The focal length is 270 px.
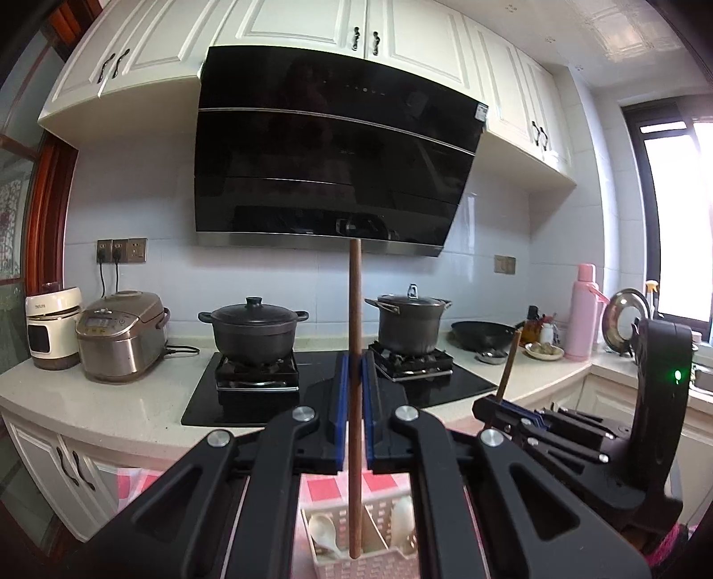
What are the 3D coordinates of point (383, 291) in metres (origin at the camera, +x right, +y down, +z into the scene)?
(0.115, -0.009, 1.111)

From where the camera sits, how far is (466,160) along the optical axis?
82.7cm

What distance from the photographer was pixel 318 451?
0.227 ft

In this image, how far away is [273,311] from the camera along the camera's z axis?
681mm

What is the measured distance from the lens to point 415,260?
1.142 meters

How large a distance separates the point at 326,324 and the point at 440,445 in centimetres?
100.0

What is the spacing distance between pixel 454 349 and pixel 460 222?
585 mm

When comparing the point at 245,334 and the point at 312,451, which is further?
the point at 245,334

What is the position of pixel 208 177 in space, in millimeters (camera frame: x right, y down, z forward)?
(-428, -340, 671)

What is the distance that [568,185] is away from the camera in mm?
1030

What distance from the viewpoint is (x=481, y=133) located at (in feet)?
2.538

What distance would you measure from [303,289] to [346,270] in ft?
0.582

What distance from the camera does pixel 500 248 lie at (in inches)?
50.85

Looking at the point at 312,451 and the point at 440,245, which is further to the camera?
the point at 440,245

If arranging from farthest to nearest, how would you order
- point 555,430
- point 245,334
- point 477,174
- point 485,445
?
point 477,174 → point 245,334 → point 555,430 → point 485,445

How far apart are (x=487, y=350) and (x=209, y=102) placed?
1234mm

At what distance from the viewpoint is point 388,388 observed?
3.72 inches

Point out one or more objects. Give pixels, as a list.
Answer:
- white slotted basket (357, 566)
